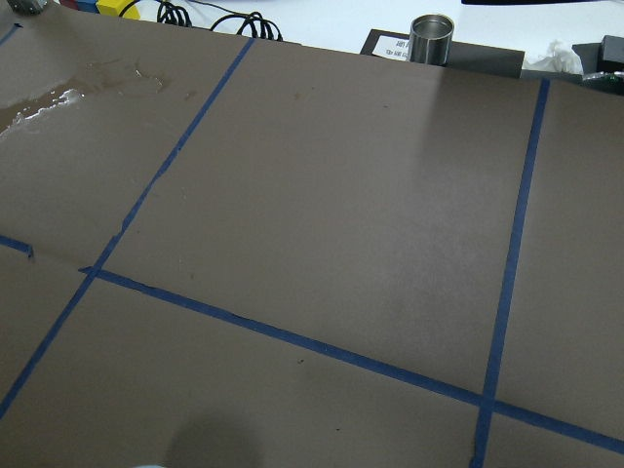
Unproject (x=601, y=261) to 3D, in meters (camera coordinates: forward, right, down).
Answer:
(0.427, 0.273, 0.028)

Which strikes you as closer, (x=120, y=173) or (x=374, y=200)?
(x=374, y=200)

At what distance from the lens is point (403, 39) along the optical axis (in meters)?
0.670

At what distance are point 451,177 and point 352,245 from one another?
13.7 centimetres

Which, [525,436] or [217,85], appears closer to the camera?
[525,436]

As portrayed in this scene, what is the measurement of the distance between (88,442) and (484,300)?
37.0 cm

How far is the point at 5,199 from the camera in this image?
535mm

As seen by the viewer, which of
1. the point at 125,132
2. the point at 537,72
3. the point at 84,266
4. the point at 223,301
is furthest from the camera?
the point at 537,72

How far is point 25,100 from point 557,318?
707 millimetres

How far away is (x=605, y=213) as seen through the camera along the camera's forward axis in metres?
0.454

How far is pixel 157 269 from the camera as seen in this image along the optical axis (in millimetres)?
466

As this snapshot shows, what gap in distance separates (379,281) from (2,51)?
686 mm

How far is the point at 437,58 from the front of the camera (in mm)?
607

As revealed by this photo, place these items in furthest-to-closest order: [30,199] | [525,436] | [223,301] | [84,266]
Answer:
[30,199] > [84,266] > [223,301] > [525,436]

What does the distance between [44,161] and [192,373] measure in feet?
1.151

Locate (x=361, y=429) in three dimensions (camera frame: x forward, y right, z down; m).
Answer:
(0.370, 0.039, 0.162)

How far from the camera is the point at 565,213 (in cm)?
45.8

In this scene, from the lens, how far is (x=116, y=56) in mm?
661

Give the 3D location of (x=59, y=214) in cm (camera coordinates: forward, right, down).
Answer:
(51.5, -29.0, -2.0)

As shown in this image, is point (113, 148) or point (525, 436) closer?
point (525, 436)

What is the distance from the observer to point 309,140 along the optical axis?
0.541 meters

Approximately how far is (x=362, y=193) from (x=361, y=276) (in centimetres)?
10.0

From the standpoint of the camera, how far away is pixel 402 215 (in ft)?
1.555
